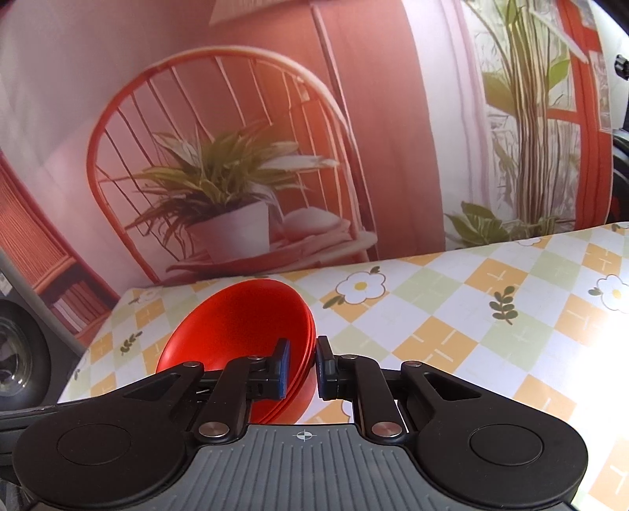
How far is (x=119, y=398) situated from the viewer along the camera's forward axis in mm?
61

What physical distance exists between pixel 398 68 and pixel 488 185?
0.226 m

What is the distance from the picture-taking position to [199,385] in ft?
0.278

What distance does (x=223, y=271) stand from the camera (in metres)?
0.509

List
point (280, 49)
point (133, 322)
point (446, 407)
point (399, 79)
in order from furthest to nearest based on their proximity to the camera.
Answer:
point (133, 322), point (399, 79), point (280, 49), point (446, 407)

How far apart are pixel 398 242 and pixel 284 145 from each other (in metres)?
0.237

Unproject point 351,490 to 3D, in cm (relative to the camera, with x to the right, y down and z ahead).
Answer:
(0.9, 3.7, 4.0)

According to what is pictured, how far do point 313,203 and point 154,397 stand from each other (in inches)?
15.49

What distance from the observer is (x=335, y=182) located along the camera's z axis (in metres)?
0.408

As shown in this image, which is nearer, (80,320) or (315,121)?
(315,121)

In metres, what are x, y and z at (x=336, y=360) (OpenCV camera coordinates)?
(0.014, 0.033, 0.108)

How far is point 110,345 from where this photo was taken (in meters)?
0.400

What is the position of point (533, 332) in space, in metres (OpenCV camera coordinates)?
(0.211, 0.052, 0.201)

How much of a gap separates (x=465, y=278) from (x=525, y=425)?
0.881 ft

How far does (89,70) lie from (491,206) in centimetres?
63.8

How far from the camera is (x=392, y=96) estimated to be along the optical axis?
1.027 ft

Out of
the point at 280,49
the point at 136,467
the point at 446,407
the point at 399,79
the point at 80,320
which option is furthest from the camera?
the point at 80,320

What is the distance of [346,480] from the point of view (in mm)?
43

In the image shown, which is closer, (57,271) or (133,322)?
(133,322)

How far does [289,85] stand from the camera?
30.8 cm

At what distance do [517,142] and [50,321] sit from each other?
171.9cm

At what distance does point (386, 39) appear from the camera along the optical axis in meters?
0.259
